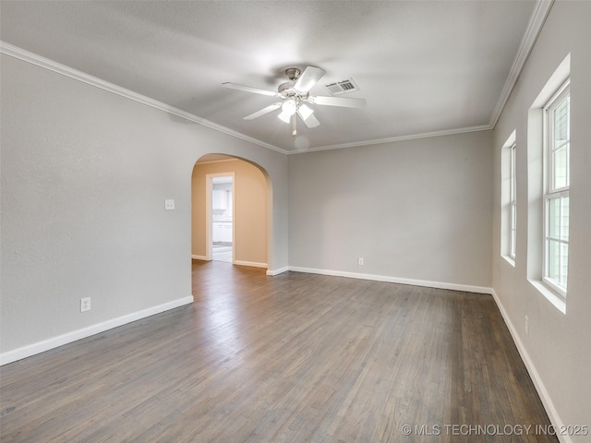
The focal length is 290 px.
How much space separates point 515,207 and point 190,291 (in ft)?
13.2

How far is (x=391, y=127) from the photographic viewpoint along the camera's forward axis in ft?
14.3

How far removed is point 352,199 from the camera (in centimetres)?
537

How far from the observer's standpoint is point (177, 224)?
3.74m

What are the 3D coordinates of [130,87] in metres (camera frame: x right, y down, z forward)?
(-1.73, -1.41, 3.00)

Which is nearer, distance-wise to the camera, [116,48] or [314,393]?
[314,393]

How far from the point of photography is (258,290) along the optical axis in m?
4.55

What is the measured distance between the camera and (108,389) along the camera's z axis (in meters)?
2.00

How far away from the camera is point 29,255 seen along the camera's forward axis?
2.44 metres

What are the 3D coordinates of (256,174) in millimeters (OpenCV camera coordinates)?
(-891, -1059, 6500)

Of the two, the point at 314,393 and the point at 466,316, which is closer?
the point at 314,393

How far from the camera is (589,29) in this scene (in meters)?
1.25

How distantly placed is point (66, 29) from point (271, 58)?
150cm

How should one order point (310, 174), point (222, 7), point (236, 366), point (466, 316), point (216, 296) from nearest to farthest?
point (222, 7) < point (236, 366) < point (466, 316) < point (216, 296) < point (310, 174)

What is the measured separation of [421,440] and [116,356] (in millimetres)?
2400

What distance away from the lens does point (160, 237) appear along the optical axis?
352 cm

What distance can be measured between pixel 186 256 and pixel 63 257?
1.41 metres

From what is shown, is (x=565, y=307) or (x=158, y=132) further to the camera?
(x=158, y=132)

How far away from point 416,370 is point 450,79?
2.69 metres

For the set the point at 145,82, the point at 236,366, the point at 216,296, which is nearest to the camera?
the point at 236,366

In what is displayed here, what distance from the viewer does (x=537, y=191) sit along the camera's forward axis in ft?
7.37

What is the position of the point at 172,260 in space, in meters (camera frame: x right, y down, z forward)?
(-1.58, 0.50, 3.68)

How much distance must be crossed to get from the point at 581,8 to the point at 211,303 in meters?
4.15
